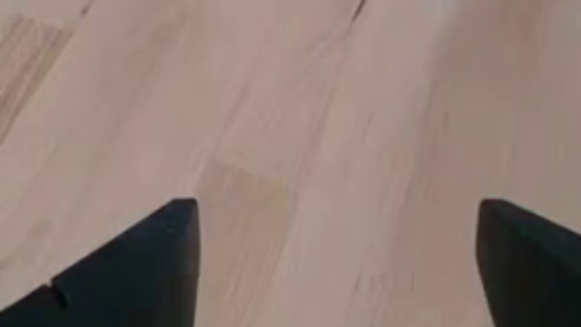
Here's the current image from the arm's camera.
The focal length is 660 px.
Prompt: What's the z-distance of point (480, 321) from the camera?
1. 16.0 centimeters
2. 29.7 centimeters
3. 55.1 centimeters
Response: 2

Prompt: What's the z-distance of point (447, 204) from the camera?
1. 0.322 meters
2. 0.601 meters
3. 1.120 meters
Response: 1

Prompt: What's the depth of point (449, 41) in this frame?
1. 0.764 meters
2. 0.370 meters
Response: 2

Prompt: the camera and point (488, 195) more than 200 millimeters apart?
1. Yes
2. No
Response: 1

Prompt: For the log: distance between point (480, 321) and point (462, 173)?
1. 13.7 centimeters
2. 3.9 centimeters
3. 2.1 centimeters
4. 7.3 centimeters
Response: 4

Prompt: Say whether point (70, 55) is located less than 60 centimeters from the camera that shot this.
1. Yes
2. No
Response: 1

